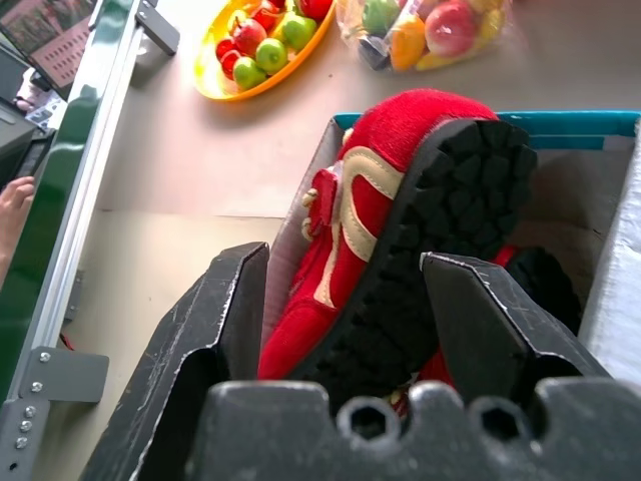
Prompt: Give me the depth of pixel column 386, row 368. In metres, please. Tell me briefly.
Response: Estimated at 0.172 m.

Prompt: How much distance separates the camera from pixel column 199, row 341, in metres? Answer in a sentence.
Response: That's 0.061 m.

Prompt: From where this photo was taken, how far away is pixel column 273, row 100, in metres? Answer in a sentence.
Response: Its depth is about 0.388 m.

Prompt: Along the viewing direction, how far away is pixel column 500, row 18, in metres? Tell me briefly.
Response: 0.261 m, roughly.

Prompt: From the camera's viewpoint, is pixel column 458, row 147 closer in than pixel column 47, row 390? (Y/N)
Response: Y.

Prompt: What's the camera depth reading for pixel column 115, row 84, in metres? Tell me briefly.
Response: 0.472 m from the camera.

